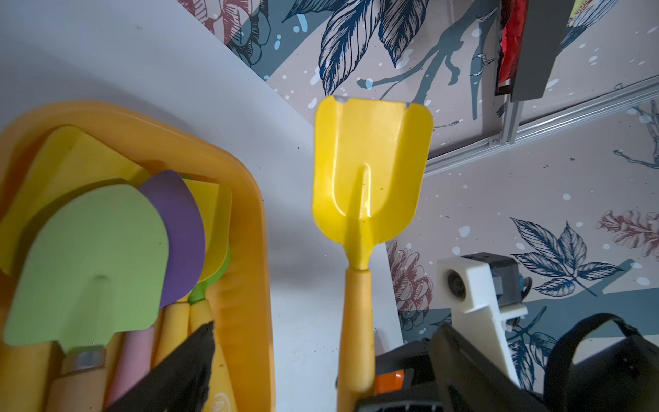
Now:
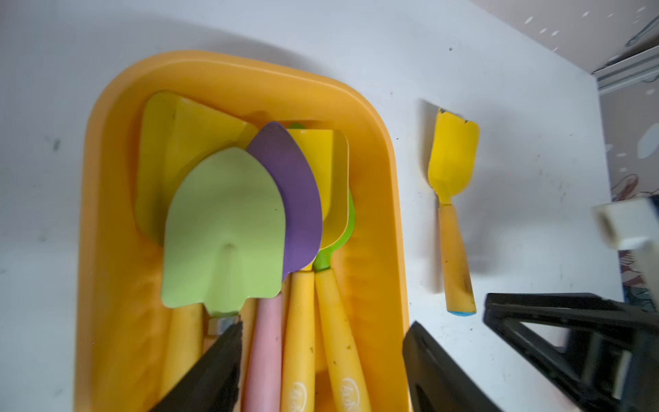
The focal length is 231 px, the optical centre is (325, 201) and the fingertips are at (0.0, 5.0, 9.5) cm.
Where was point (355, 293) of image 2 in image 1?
[226, 323]
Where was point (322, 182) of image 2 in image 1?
[207, 223]
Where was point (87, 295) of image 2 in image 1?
out of view
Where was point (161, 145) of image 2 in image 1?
[50, 170]
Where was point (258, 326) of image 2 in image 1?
[124, 360]
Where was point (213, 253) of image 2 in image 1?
[80, 285]
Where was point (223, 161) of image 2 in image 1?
[112, 195]
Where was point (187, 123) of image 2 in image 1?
[82, 156]
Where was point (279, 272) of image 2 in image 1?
[157, 303]
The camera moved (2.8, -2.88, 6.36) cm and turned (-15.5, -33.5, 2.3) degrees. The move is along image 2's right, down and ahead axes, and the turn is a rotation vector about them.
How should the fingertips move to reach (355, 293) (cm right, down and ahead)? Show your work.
Match in image 1: (226, 323)
Lens distortion: small
With the camera's turn undone = (226, 323) rotated by (15.5, 33.5, -2.3) degrees = (373, 246)
Disparity in y = 246 − 293 = -47 px
Pixels from centre = 246 − 201 = 45 px
Depth = (focal length × move down − pixels from centre × move ahead) ÷ disparity = (231 × (-2.88) − 45 × 6.36) ÷ (-47) = (-665.28 − 286.2) ÷ (-47) = -951.48 ÷ (-47) = 20.2 cm
Right of the camera ≈ 2.6 cm
Down from the camera ≈ 7.5 cm
Offset = (right, down, depth) − fingertips = (2.6, 7.5, 20.2) − (0.0, 5.0, 9.5) = (2.6, 2.5, 10.7) cm
Between the fingers? no
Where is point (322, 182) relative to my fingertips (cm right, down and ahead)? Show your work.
Match in image 1: (207, 223)
Lens distortion: small
With the camera's turn undone = (207, 223) rotated by (15.5, 33.5, -2.3) degrees = (351, 161)
Disparity in x = 351 − 322 = 29 px
Pixels from centre = 351 − 325 = 26 px
Depth = (focal length × move right − pixels from centre × move ahead) ÷ disparity = (231 × 2.8 − 26 × 6.36) ÷ 29 = (646.8 − 165.36) ÷ 29 = 481.44 ÷ 29 = 16.6 cm
Right of the camera = (x − centre x) × depth ÷ focal length = (322 − 325) × 16.6 ÷ 231 = -0.2 cm
Down from the camera = (y − centre y) × depth ÷ focal length = (182 − 201) × 16.6 ÷ 231 = -1.4 cm
Offset = (right, down, depth) − fingertips = (-0.2, -1.4, 16.6) − (0.0, 5.0, 9.5) = (-0.2, -6.4, 7.1) cm
Between the fingers? no
